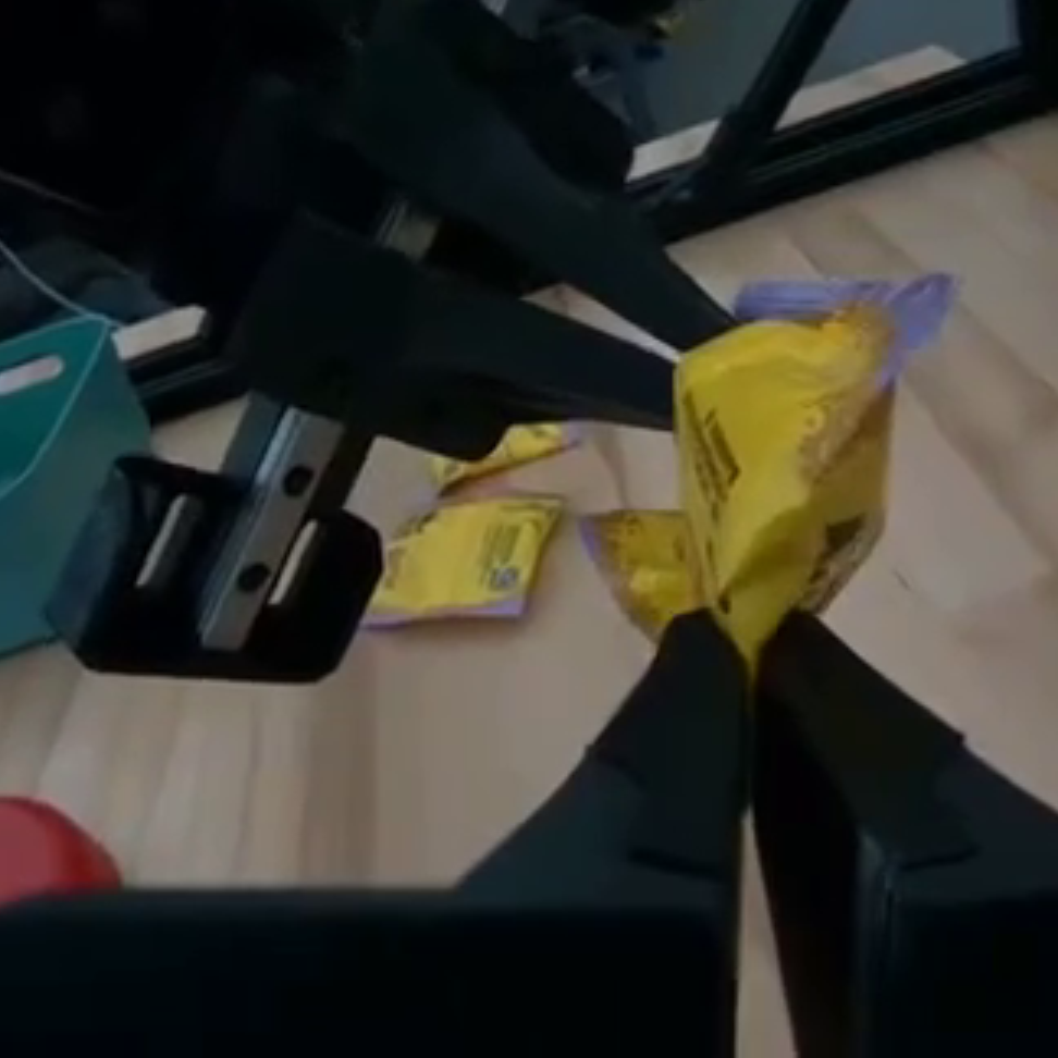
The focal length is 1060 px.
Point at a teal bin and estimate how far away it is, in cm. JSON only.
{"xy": [14, 422], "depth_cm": 61.5}
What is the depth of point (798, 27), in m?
0.597
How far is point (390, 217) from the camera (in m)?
0.182
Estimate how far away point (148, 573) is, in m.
0.184
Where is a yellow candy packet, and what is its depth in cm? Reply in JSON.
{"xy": [791, 377], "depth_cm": 10.4}
